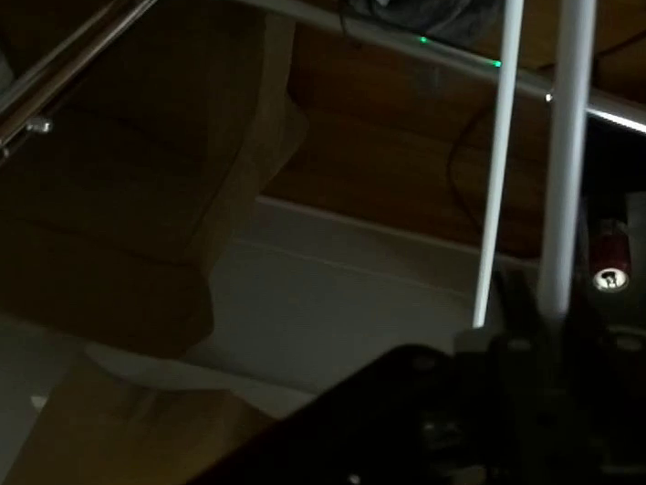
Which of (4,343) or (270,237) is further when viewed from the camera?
(270,237)

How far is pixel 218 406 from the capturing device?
4.223 ft

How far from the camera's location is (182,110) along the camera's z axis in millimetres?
1182

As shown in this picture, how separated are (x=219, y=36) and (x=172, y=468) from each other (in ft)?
2.376

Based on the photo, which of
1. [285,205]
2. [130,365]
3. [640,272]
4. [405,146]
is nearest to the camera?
[640,272]

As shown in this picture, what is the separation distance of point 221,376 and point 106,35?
1.029 m

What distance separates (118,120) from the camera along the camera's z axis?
1.241 meters

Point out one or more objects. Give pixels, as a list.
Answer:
- hanger (574,97)

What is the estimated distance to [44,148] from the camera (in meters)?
1.208

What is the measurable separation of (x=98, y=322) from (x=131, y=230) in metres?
0.234

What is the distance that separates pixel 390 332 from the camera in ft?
5.101

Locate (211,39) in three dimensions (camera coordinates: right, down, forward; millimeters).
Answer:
(-170, -315, 1072)

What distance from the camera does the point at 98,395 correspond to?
1.288m

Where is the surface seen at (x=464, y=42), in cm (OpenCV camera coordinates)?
(16.7, -23.6, 77.4)

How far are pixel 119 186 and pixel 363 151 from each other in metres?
0.658

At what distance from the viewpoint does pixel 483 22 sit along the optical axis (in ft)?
2.622

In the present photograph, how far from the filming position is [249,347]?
148.5 cm

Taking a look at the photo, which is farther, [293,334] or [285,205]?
[285,205]
